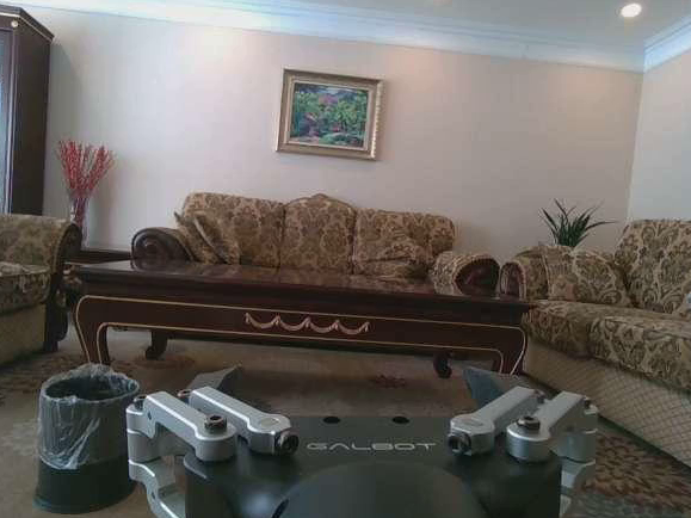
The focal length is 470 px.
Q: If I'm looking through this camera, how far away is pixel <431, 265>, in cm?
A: Approx. 338.5 cm
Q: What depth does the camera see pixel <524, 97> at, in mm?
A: Approx. 3879 mm
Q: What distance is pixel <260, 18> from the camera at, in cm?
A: Approx. 366.6 cm
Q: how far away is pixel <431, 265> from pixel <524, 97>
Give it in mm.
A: Approx. 1688 mm
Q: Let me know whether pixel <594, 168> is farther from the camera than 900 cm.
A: No
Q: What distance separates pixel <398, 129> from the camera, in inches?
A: Approx. 149.5 in
